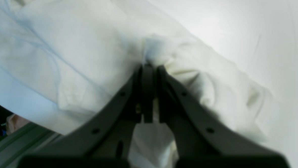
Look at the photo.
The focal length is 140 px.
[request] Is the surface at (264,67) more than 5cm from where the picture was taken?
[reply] Yes
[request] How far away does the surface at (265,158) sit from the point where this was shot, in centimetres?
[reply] Approx. 3.8cm
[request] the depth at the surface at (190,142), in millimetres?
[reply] Approx. 67mm
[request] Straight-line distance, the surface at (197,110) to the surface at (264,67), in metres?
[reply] Approx. 0.099m
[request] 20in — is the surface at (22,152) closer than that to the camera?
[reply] Yes
